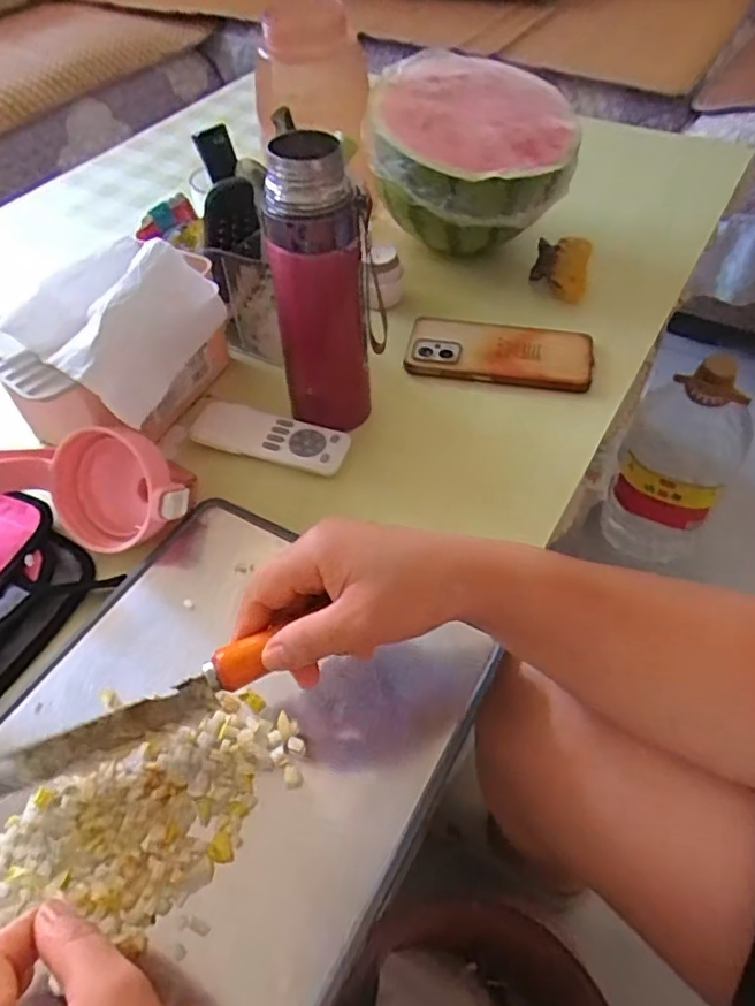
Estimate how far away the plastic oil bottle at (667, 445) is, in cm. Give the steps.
Edge pixels: (730, 354), (628, 558)
Real size across the line of sight ≈ 32.4 cm
Size in pixels = √((730 - 628)² + (558 - 354)²) = 228 px
Focal length ≈ 660 px
Depth = focal length × real size / size in pixels = 660 × 32.4 / 228 = 93.8 cm
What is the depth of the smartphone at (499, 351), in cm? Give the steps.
Edge pixels: (408, 343), (594, 364)
Real size across the line of sight ≈ 16.9 cm
Size in pixels = √((594 - 408)² + (364 - 343)²) = 187 px
Depth = focal length × real size / size in pixels = 660 × 16.9 / 187 = 59.6 cm
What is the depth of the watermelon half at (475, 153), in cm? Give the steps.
Edge pixels: (368, 147), (579, 147)
Real size across the line of sight ≈ 21.1 cm
Size in pixels = 579 - 368 = 211 px
Depth = focal length × real size / size in pixels = 660 × 21.1 / 211 = 66.0 cm
